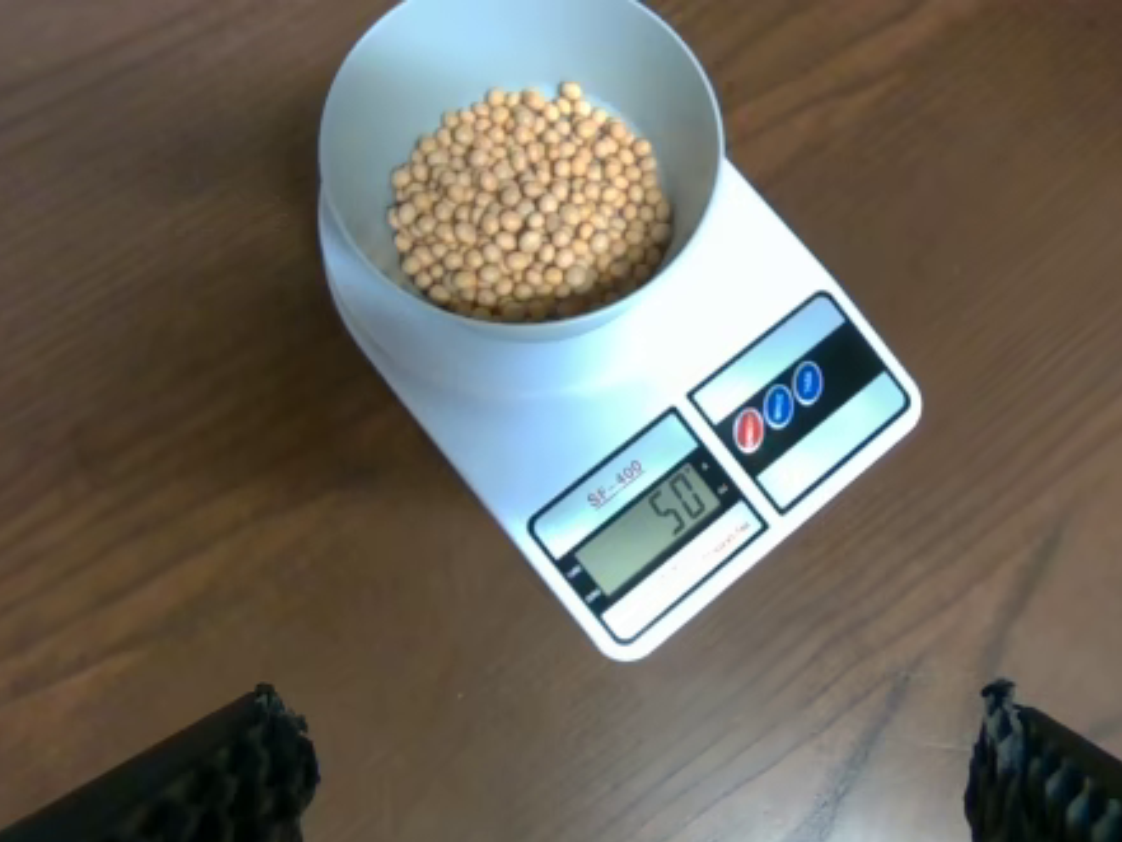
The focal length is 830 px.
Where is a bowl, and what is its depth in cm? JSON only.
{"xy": [446, 49], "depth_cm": 26.8}
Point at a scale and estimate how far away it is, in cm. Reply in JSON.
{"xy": [655, 428], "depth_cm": 29.5}
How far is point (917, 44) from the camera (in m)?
0.36
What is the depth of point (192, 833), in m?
0.08
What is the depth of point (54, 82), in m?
0.33
